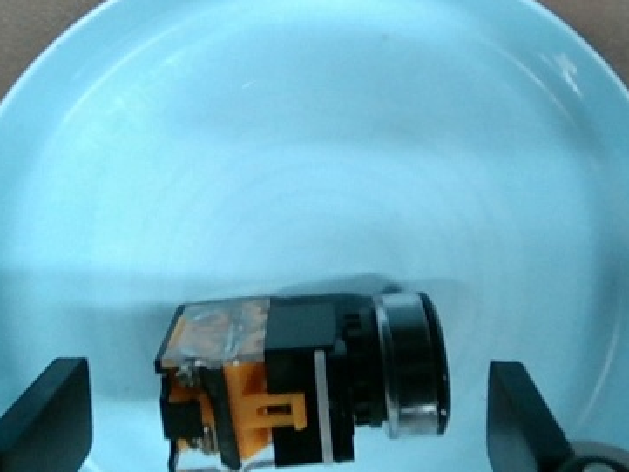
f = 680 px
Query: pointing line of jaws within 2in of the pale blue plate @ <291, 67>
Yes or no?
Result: no
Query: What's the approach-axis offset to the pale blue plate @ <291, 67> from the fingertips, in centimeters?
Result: The pale blue plate @ <291, 67>: 1.4cm.
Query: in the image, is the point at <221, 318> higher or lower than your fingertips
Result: In the image, the point at <221, 318> appears higher than the fingertips.
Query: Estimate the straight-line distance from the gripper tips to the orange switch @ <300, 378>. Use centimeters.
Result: Close to 1.4cm.
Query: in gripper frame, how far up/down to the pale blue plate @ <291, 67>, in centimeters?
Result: Go 8.1cm up.
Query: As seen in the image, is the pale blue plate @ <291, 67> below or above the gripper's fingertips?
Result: The pale blue plate @ <291, 67> appears above the gripper's fingertips in the image.
